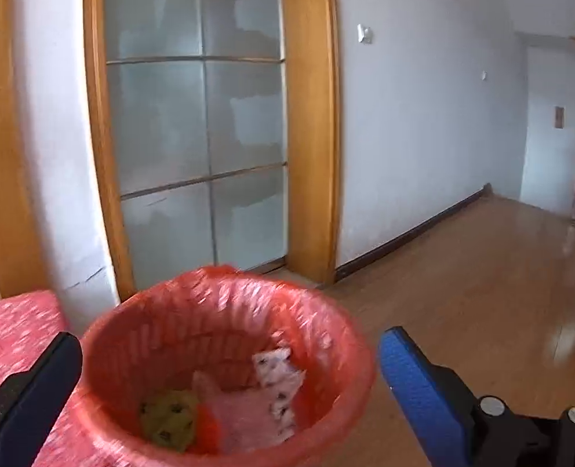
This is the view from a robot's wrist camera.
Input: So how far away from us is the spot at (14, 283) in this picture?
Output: 76.6 centimeters
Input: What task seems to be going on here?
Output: The gripper seems to be putting trash into the bin.
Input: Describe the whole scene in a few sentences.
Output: A round bin lined with a shiny red plastic bag stands in the foreground with some crumpled items inside, and the dark and blue tips of a gripper show at the lower left and right edges. Behind it are a frosted glass door with a wooden frame, a pale wall and a brown floor. A red patterned surface is at the left.
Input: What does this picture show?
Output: It shows a red-lined bin with crumpled items in it, seen between gripper fingers in a room with a wood-framed frosted glass door.
